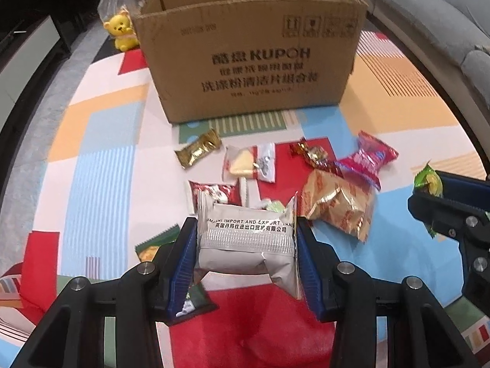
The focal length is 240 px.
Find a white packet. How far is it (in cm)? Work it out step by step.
Location: (240, 241)
Opposite edges: (197, 242), (296, 247)
Size in pixels = sqrt((296 - 197)^2 + (247 - 242)^2) = 99 px
Physical size ≈ 4.4 cm
Distance = focal length * physical size / size in pixels = 240 * 4.4 / 99 = 10.7 cm
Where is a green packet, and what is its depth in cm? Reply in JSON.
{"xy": [197, 304], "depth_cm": 18.0}
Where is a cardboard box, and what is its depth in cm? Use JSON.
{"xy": [231, 43], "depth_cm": 21.2}
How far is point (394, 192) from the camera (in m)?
0.24
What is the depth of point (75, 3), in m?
1.22
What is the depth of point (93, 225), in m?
0.23
